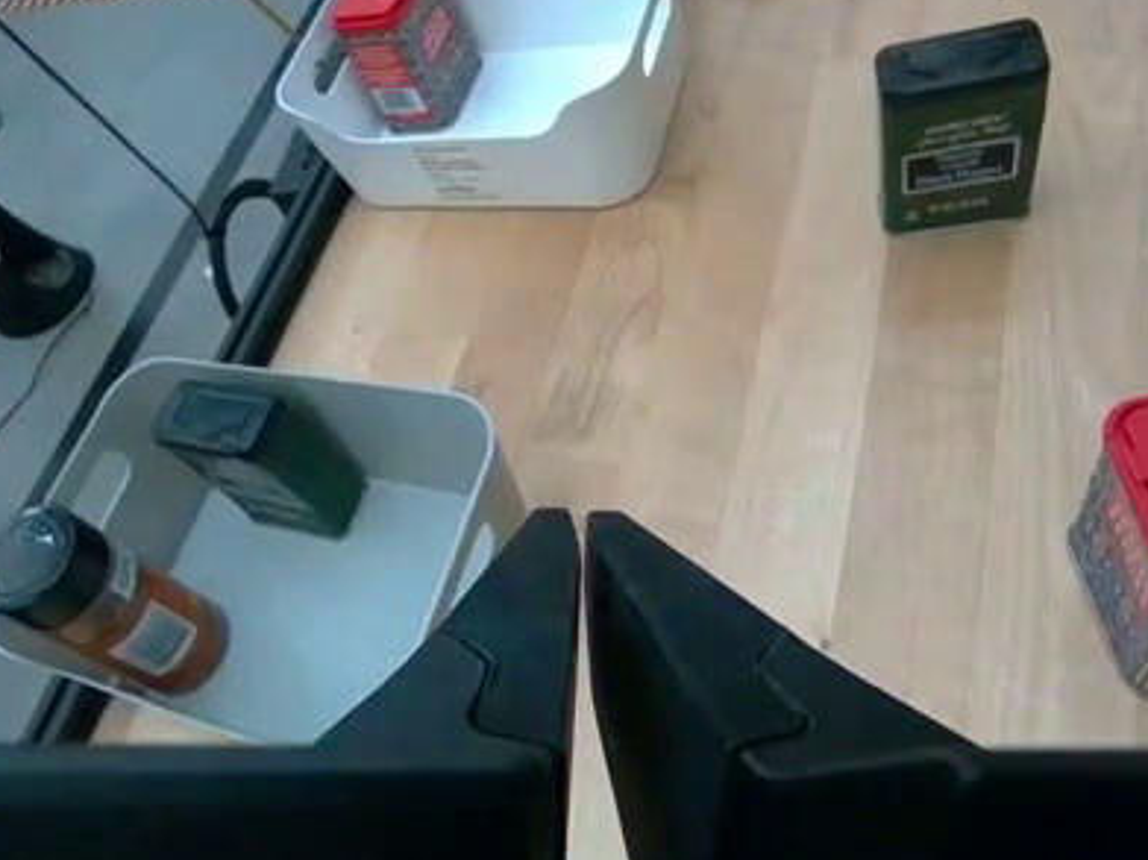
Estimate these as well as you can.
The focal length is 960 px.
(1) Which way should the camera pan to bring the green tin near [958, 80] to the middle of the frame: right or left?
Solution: right
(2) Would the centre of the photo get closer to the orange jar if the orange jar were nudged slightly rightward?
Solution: yes
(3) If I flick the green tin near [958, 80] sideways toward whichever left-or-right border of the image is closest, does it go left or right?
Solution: right
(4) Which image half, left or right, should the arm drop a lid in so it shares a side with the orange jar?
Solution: left
